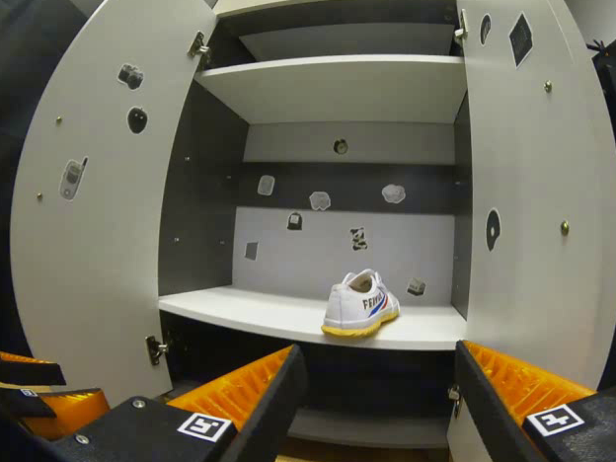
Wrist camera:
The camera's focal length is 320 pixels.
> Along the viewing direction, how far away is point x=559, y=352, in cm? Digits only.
11.9
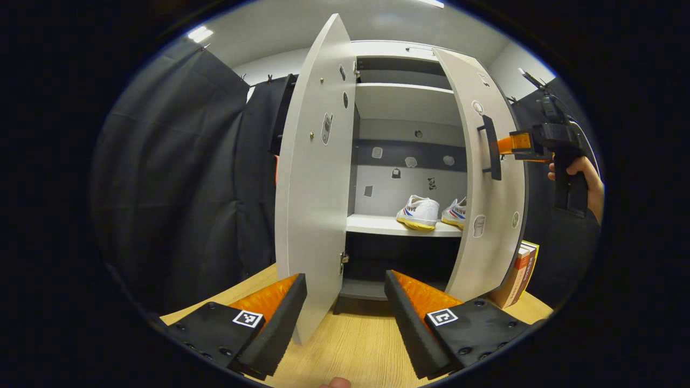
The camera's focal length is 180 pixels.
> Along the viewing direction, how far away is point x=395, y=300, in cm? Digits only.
10.2
